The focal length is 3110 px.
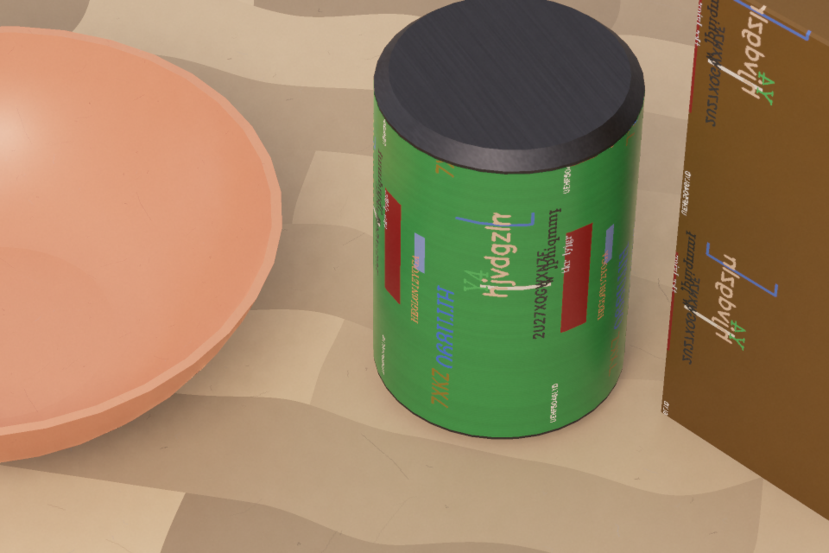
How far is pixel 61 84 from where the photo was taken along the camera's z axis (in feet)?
3.128

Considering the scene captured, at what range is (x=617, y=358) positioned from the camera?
2.943 ft

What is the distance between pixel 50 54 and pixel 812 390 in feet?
0.861

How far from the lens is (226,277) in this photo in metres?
0.906

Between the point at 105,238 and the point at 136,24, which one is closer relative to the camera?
the point at 105,238

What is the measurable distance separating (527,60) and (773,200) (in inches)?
3.15

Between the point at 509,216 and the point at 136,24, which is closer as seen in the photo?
the point at 509,216

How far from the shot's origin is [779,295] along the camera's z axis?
0.837m

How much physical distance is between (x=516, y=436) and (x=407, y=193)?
3.50 inches

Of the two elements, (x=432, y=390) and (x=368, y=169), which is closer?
(x=432, y=390)

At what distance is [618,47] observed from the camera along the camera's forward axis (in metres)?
0.851

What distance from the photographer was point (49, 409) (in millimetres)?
896

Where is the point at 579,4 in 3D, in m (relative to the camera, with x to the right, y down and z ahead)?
(0.055, -0.091, 1.042)

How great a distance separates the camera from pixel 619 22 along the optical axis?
3.397 feet

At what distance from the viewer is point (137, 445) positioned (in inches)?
35.11

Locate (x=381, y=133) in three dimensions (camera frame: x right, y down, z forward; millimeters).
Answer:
(-9, -39, 842)
